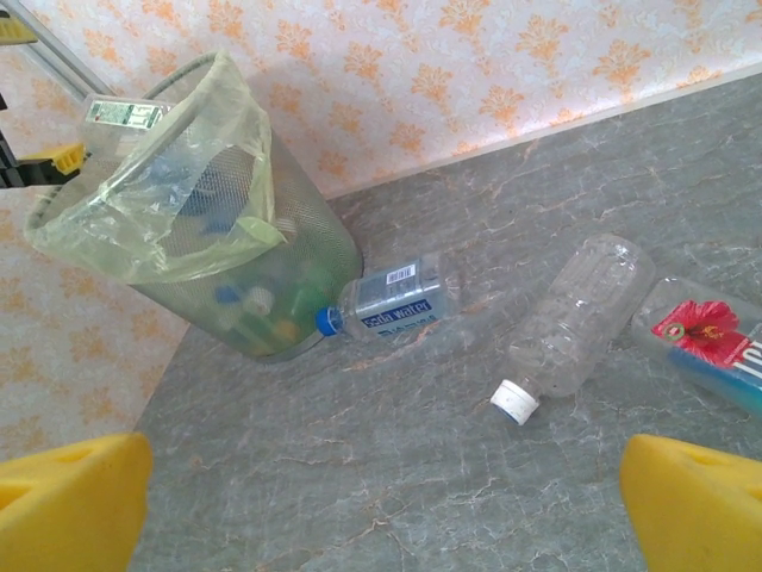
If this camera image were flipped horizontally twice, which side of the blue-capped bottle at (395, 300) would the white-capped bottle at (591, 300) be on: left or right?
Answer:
right
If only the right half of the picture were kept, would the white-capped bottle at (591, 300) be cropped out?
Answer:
no
